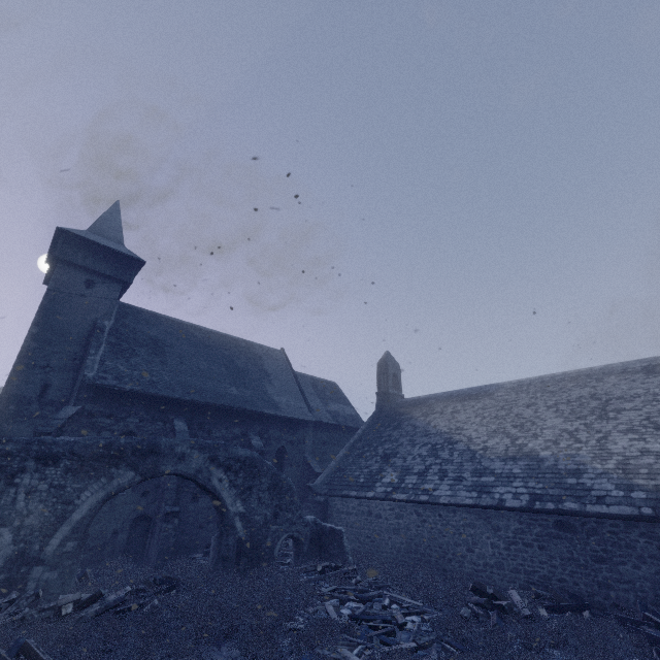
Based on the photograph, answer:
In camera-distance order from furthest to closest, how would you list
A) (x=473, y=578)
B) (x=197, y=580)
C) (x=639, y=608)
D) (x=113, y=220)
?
1. (x=113, y=220)
2. (x=473, y=578)
3. (x=197, y=580)
4. (x=639, y=608)

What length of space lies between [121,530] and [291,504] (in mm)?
7225

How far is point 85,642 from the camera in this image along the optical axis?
6844 mm

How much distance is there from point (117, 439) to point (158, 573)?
525 centimetres

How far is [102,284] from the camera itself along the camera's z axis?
61.0ft

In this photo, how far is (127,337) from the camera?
18297 mm

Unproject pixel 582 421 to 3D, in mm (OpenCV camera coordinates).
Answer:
(10619, 3844, 13898)

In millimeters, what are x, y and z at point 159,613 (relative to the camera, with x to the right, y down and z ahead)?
(-4449, 7379, 8602)

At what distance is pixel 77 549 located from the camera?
32.9 feet

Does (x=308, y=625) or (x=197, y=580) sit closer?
(x=308, y=625)

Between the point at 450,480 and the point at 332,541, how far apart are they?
5817mm

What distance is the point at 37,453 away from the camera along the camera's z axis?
1007cm

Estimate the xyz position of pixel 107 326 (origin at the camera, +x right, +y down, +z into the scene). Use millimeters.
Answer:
(-12196, -198, 18109)

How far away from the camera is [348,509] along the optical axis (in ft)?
56.9

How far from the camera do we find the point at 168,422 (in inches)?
650

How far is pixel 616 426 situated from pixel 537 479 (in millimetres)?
3795

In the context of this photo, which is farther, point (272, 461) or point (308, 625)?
point (272, 461)

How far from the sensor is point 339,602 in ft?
33.8

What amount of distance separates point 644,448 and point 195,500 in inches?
735

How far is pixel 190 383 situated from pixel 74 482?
8121mm

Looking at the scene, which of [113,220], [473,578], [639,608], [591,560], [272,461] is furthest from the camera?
[113,220]

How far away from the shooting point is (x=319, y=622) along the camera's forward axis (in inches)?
335
